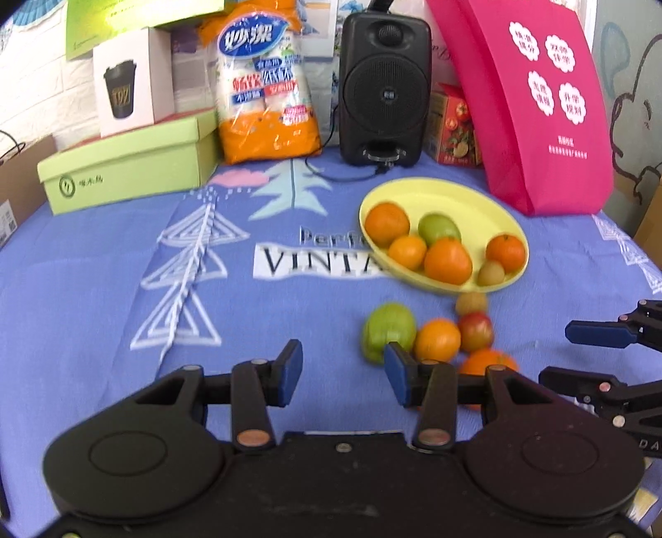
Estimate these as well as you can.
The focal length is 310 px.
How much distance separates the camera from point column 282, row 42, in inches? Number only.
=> 13.6
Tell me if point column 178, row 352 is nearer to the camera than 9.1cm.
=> No.
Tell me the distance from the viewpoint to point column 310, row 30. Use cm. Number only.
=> 37.9
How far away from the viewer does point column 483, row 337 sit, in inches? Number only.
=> 7.8
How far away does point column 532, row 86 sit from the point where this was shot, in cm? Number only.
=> 32.7
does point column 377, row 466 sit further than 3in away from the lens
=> No.
